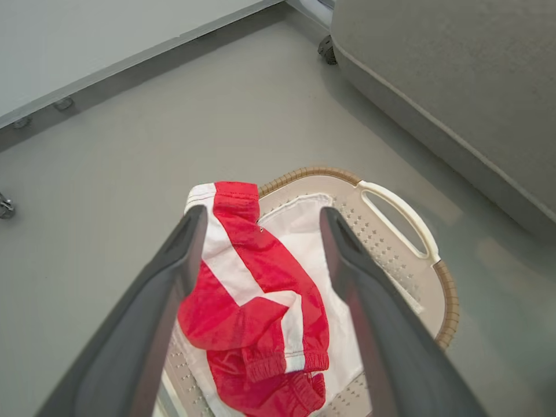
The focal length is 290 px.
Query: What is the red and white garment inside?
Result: A light-coloured basket
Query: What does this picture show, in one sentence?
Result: It shows a gripper's view looking down at a perforated basket with a red and white garment and white cloth in it, on a grey floor near some furniture.
Query: Does the surface at (x=138, y=176) or the surface at (x=277, y=40) sit farther from the camera? Tell me briefly.
Result: The surface at (x=277, y=40), by depth.
Query: the surface at (x=180, y=43) further from lens than the point @ (x=491, y=87)
Write 1 for yes and 0 for no.
Result: 1
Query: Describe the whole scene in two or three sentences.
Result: Two dark gripper fingers reach down over a light-coloured laundry basket holding red and white fabric items. The basket rests on a plain grey floor. A grey upholstered piece of furniture is at the upper right, and a flat white surface is at the upper left.
